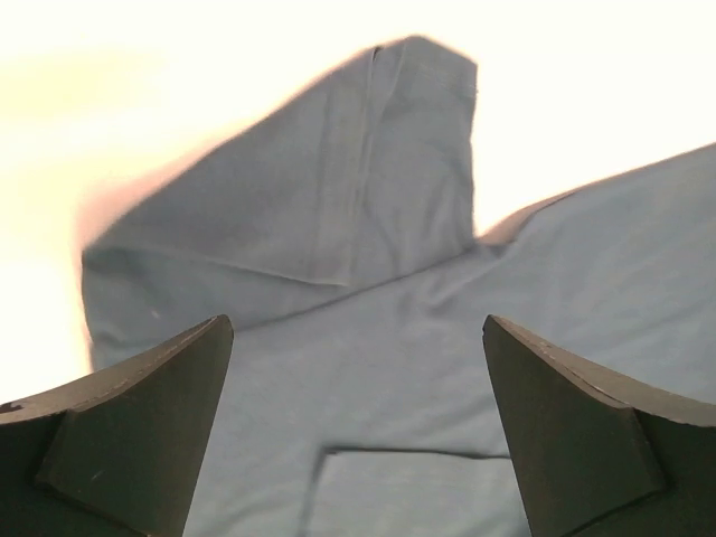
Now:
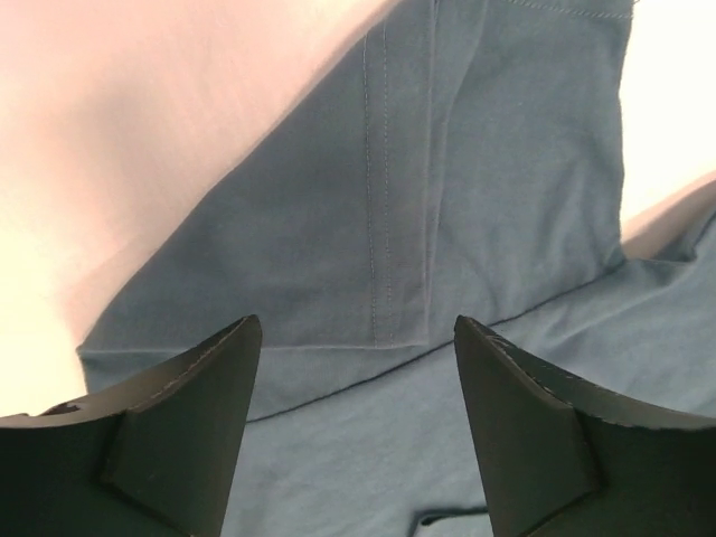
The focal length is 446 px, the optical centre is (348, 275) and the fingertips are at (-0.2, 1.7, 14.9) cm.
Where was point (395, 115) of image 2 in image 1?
[343, 122]
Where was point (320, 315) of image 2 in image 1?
[275, 251]
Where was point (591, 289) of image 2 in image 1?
[457, 260]
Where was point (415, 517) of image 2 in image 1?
[323, 450]
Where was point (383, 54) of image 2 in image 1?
[341, 82]
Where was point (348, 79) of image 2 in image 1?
[318, 94]
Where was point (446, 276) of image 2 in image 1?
[364, 239]
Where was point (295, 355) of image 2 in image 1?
[251, 278]
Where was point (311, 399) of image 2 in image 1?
[257, 322]
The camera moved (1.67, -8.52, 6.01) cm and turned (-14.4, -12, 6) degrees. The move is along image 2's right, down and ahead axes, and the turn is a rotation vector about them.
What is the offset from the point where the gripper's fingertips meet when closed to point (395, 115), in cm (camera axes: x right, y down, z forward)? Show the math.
Same point in image 1: (343, 122)
Lens distortion: small
Corrected for the turn = (343, 122) rotated by (14.4, 12, -6) degrees = (418, -26)
Disparity in y = -26 - 115 = -141 px
Pixels from centre = -26 - 275 = -301 px
Depth = (focal length * move down - pixels from centre * move ahead) / disparity = (446 * (-8.52) - (-301) * 6.01) / (-141) = (-3799.92 - (-1809.01)) / (-141) = -1990.91 / (-141) = 14.1 cm
Right of the camera = (x - centre x) * depth / focal length = (395 - 348) * 14.1 / 446 = 1.5 cm
Down from the camera = (y - centre y) * depth / focal length = (115 - 275) * 14.1 / 446 = -5.1 cm
Offset = (right, down, depth) - fingertips = (1.5, -5.1, 14.1) - (-0.2, 1.7, 14.9) = (1.7, -6.8, -0.8) cm
If I closed now, would that point be between the fingertips? no
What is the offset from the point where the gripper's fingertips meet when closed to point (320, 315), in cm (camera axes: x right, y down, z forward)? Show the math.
Same point in image 1: (275, 251)
Lens distortion: small
Corrected for the turn = (275, 251) rotated by (14.4, 12, -6) degrees = (360, 139)
Disparity in y = 139 - 315 = -176 px
Pixels from centre = 139 - 275 = -136 px
Depth = (focal length * move down - pixels from centre * move ahead) / disparity = (446 * (-8.52) - (-136) * 6.01) / (-176) = (-3799.92 - (-817.36)) / (-176) = -2982.56 / (-176) = 16.9 cm
Right of the camera = (x - centre x) * depth / focal length = (320 - 348) * 16.9 / 446 = -1.1 cm
Down from the camera = (y - centre y) * depth / focal length = (315 - 275) * 16.9 / 446 = 1.5 cm
Offset = (right, down, depth) - fingertips = (-1.1, 1.5, 16.9) - (-0.2, 1.7, 14.9) = (-0.9, -0.2, 2.0) cm
If I closed now, would that point be between the fingertips? maybe
